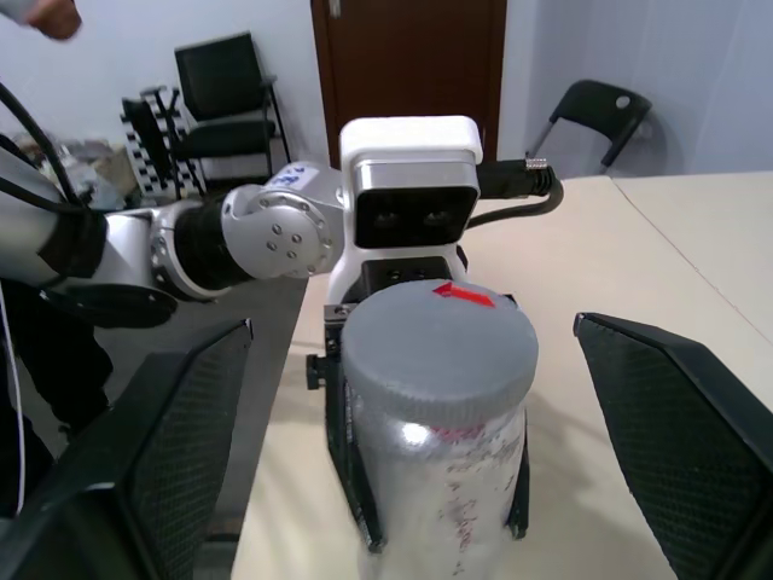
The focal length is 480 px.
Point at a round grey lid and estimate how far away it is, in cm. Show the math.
Pixel: (439, 353)
Endpoints: (342, 343), (535, 363)
Apparent size = √((535 − 342)² + (363 − 343)²) = 194 px
True size ≈ 4.6 cm
Distance = focal length × true size / apparent size = 480 × 4.6 / 194 = 11.4 cm
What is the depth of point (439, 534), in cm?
12.6
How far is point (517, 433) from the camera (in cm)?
11.8
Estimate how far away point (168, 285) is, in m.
0.298
